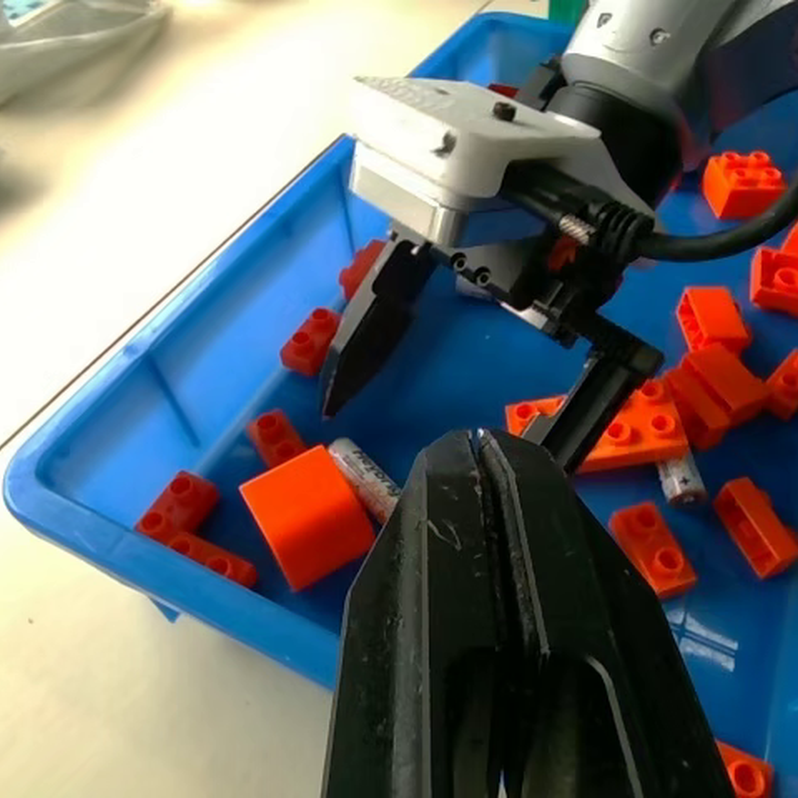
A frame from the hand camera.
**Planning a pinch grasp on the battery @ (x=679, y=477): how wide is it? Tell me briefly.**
Best guess: 1.3 centimeters.

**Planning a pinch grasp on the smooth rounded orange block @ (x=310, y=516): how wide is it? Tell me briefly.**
Best guess: 2.8 centimeters.

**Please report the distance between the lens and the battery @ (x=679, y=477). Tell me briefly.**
Close to 21.6 centimeters.

